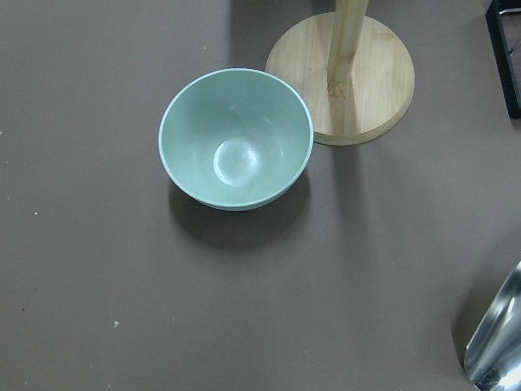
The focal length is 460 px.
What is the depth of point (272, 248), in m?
0.419
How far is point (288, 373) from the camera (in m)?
0.386
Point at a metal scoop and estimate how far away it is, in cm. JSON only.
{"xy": [515, 357], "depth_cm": 36.0}
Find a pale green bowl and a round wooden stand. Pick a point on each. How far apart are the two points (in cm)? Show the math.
Pale green bowl: pixel (235, 137), depth ≈ 44.1 cm
Round wooden stand: pixel (345, 61), depth ≈ 41.9 cm
Difference in the image plane ≈ 12.1 cm
Depth difference = 44.1 - 41.9 = 2.2 cm
Distance = √(difference in the image plane² + depth difference²) = √(12.1² + 2.2²) = 12.3 cm
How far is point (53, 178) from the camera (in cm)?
45.2
